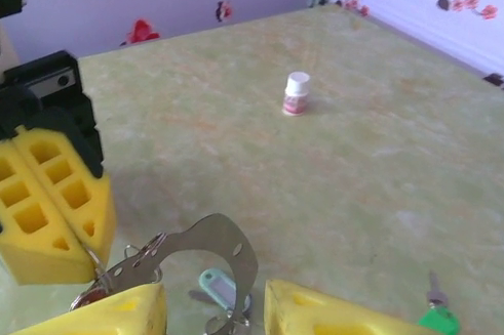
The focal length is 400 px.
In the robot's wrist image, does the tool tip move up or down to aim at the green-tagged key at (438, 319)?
down
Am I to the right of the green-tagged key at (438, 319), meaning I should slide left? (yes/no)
No.
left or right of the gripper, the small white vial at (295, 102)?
right
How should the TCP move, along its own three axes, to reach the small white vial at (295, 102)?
10.8 cm right; 9.2 cm down; 41.4 cm forward.
